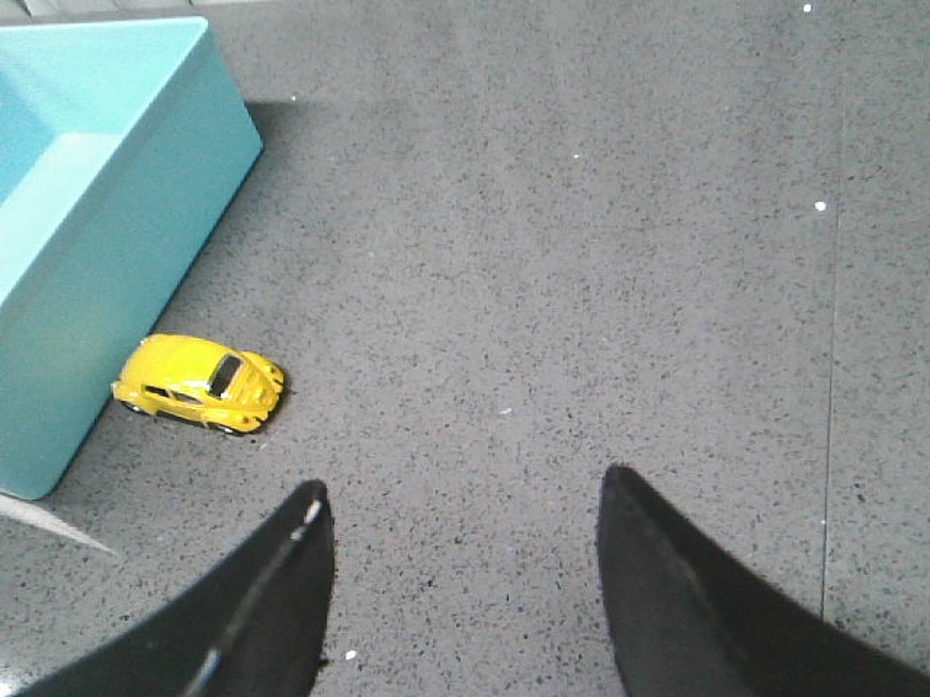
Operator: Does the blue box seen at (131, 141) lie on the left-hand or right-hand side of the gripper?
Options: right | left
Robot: left
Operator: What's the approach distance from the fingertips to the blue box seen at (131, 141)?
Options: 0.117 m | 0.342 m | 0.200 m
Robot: 0.342 m
